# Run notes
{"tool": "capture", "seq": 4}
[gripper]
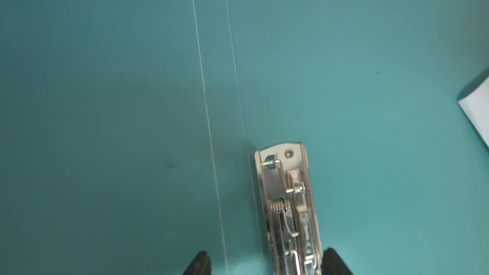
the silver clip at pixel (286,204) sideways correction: Right by 1.2 cm.
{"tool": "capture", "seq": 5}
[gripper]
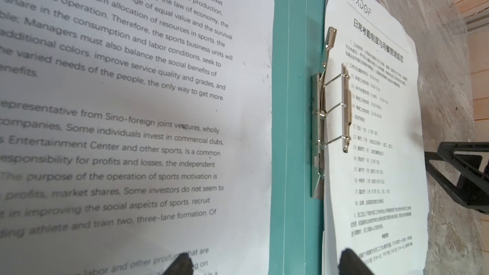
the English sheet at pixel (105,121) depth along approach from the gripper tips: 3.4 cm.
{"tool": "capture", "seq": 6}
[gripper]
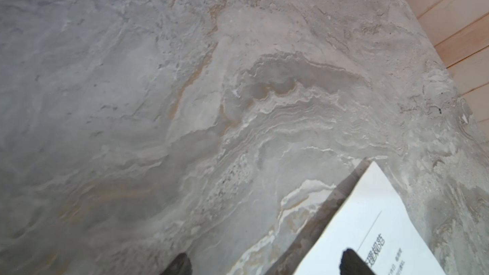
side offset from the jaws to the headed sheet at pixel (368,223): Right by 8.5 cm.
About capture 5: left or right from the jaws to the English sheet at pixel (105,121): Left.
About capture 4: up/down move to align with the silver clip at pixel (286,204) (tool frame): Up by 0.6 cm.
